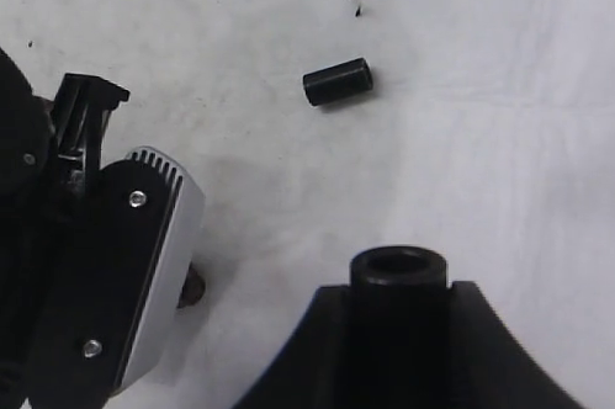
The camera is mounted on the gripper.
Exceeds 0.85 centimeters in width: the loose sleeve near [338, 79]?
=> Yes
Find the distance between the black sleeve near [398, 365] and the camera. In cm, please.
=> 10.1 centimeters
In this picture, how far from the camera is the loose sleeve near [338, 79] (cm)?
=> 31.1 centimeters
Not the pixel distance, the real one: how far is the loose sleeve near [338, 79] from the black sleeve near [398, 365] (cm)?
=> 22.3 centimeters
